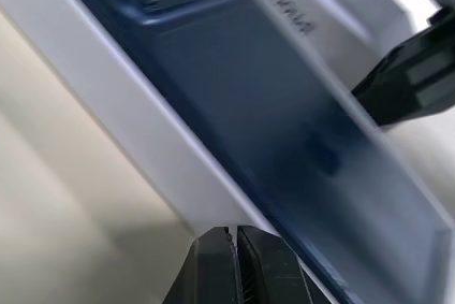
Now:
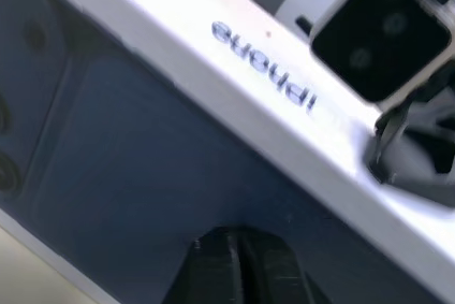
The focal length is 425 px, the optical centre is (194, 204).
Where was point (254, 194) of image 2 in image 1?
moved
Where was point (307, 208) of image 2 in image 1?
moved
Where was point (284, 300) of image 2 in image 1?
on the gripper
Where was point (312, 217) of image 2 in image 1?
moved
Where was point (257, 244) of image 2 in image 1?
on the gripper
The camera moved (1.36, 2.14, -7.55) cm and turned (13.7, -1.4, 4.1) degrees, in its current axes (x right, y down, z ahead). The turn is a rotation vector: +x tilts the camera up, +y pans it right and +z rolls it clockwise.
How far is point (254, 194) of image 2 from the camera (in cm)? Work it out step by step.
Match in image 1: it moved, so can't triangulate
Depth ≈ 9.2 cm
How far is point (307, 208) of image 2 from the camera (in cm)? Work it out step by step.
Match in image 1: it moved, so can't triangulate
Depth ≈ 9.0 cm
